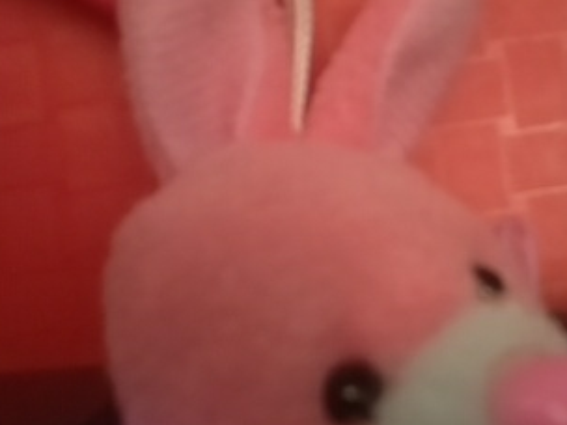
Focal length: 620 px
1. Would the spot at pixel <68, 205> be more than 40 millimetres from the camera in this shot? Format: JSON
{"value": true}
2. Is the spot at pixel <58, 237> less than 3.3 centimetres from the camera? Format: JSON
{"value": false}
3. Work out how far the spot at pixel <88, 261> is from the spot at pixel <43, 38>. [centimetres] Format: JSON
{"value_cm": 2.8}
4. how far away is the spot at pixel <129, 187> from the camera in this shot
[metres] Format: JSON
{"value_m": 0.076}
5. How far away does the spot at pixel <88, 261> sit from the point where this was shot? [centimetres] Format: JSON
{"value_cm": 7.7}
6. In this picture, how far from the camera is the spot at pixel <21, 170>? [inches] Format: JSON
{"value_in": 3.1}
